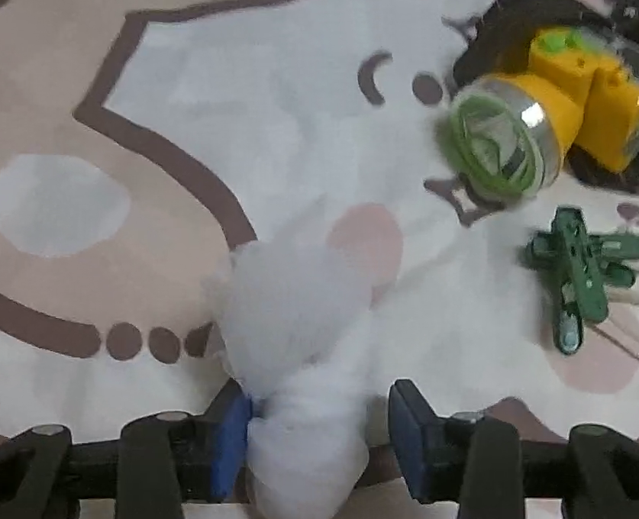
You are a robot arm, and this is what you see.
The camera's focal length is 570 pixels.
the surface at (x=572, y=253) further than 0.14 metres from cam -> yes
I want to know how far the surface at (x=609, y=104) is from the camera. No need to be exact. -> 0.20 metres
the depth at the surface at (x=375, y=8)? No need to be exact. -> 0.26 metres
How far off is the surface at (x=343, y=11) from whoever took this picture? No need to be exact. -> 0.26 metres
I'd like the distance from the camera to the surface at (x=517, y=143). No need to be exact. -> 0.20 metres
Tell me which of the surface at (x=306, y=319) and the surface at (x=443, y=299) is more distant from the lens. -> the surface at (x=443, y=299)
